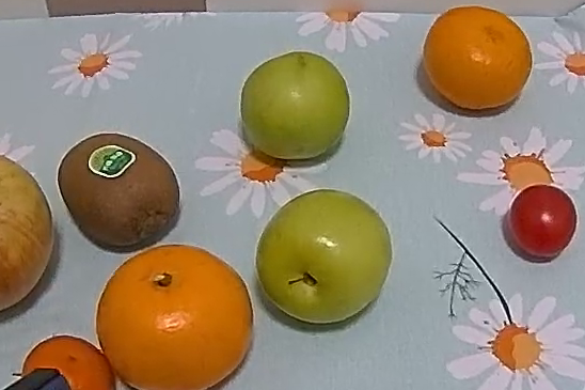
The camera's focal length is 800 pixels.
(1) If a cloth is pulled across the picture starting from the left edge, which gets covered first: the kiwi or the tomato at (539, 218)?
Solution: the kiwi
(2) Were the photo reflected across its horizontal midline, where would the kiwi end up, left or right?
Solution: left
